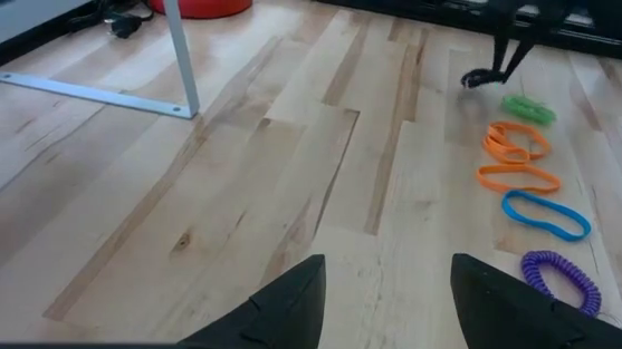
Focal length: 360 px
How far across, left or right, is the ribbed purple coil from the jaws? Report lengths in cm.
11.9 right
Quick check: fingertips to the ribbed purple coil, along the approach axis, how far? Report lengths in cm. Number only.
13.6
